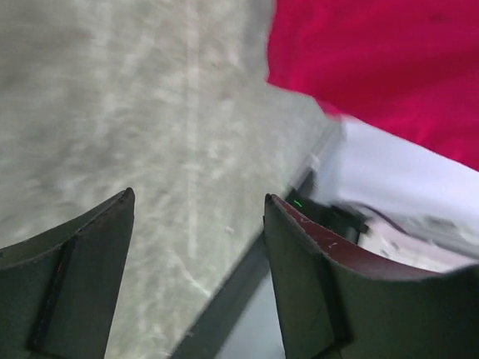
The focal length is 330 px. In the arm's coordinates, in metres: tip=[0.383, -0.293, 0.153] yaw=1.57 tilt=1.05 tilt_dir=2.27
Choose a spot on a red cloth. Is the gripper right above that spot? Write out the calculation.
Red cloth: at (381, 51)
Spot straight below the gripper: (47, 151)
Error right in the picture ~ 0.231 m
Error up in the picture ~ 0.074 m
Picture right, in the arm's axes = (cos(yaw), sin(yaw)) = (cos(1.57), sin(1.57)) = (0.001, 1.000)
Picture up, in the arm's axes = (-sin(yaw), cos(yaw)) = (-1.000, 0.001)
Move = error right * picture right + error up * picture up = 0.231 * (0.001, 1.000) + 0.074 * (-1.000, 0.001) = (-0.074, 0.231) m
Target = tip + move = (0.383, -0.293) + (-0.074, 0.231) = (0.309, -0.062) m
Length of the move = sqrt((-0.074)**2 + 0.231**2) = 0.243 m
Lined up (within 0.02 m)? 0.243 >= 0.02, so no
